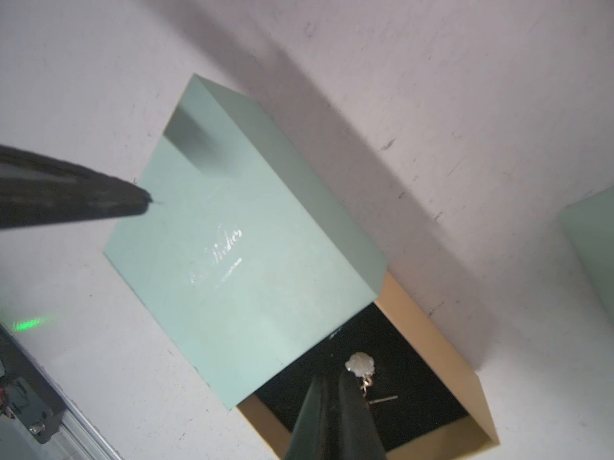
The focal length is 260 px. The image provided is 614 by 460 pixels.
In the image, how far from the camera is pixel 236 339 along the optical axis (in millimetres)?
103

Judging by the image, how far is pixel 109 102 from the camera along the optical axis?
0.14 metres

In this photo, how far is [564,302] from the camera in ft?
0.31

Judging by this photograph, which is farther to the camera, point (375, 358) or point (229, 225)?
point (375, 358)

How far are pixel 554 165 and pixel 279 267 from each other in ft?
0.32

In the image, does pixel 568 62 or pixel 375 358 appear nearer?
pixel 568 62

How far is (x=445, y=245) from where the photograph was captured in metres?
0.10

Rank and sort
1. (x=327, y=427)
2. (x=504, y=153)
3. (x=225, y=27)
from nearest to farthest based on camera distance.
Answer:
1. (x=327, y=427)
2. (x=504, y=153)
3. (x=225, y=27)

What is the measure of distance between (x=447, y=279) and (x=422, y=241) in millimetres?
18

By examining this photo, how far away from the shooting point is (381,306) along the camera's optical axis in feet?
0.28

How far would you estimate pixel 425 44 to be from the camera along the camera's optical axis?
0.298 feet

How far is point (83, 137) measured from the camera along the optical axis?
154 millimetres

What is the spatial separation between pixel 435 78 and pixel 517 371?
0.363ft

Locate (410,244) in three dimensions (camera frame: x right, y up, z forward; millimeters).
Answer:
(42, -6, 106)

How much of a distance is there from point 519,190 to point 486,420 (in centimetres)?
7.6

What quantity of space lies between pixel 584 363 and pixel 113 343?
269mm

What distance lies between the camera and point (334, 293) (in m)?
0.08

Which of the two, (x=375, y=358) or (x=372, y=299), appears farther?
(x=375, y=358)

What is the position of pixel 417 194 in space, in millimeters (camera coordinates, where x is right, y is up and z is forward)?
(43, 13, 101)

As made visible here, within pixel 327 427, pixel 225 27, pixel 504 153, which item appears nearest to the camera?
pixel 327 427

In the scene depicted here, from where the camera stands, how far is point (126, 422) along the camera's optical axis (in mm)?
207

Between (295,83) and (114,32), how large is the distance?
103 mm

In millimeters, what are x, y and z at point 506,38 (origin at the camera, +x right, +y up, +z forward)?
(63, 57, 84)
